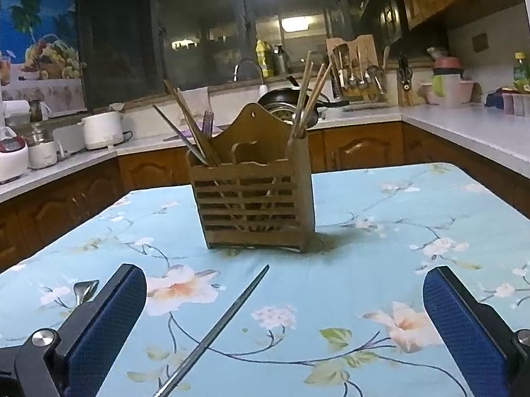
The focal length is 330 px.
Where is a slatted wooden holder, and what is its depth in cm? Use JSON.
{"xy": [249, 203], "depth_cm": 39.0}
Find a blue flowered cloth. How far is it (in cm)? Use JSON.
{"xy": [331, 391], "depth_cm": 17.7}
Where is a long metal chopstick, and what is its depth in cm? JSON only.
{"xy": [214, 332], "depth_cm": 25.3}
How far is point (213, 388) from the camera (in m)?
0.190
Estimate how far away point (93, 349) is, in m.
0.065
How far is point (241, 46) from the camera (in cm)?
194.0
